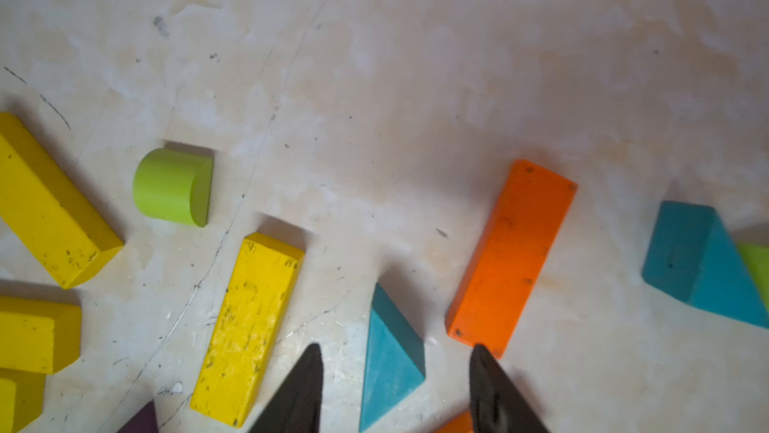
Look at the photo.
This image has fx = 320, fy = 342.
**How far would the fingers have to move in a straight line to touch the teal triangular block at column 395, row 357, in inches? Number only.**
2.5

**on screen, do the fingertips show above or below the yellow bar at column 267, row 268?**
below

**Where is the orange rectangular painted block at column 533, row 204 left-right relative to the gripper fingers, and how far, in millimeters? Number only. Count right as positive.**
+71

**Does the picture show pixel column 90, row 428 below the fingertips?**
yes

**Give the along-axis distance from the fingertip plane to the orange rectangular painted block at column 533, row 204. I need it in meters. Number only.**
0.077

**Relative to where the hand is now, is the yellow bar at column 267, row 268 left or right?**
left

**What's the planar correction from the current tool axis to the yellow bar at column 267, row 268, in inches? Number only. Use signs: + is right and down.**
(-2.4, +0.8)

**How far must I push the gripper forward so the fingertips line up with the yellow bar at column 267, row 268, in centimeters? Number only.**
6.6

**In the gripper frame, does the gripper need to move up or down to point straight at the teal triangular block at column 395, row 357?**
down

